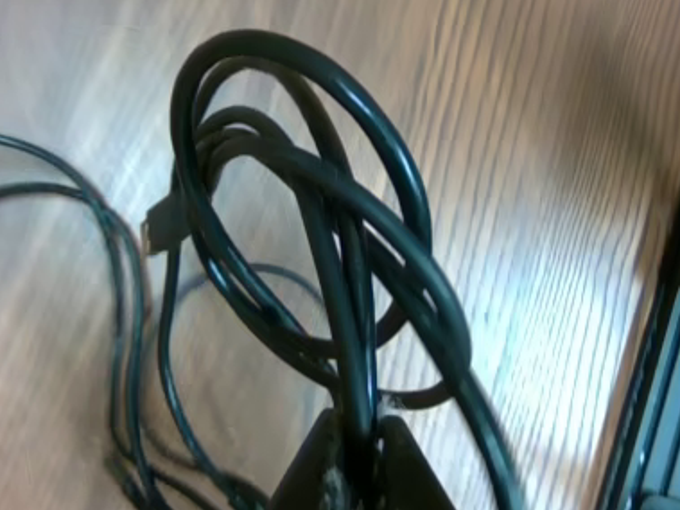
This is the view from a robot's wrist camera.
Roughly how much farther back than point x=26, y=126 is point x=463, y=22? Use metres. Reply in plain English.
The front-to-back separation from point x=26, y=126 back to point x=463, y=22 is 0.05 m.

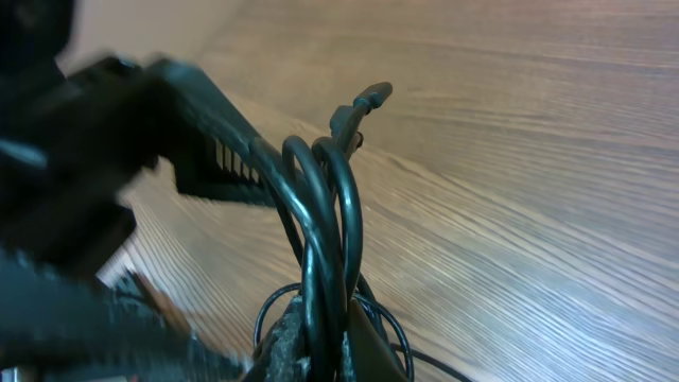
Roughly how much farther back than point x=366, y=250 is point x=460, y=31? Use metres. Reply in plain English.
The front-to-back separation from point x=366, y=250 back to point x=460, y=31 is 0.13 m.

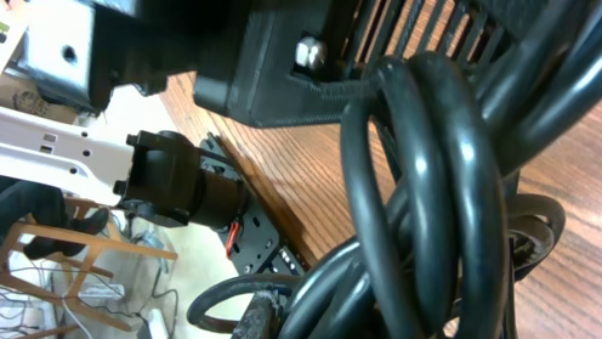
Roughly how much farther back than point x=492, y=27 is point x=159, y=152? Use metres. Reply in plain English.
The front-to-back separation from point x=492, y=27 back to point x=159, y=152 is 0.30 m.

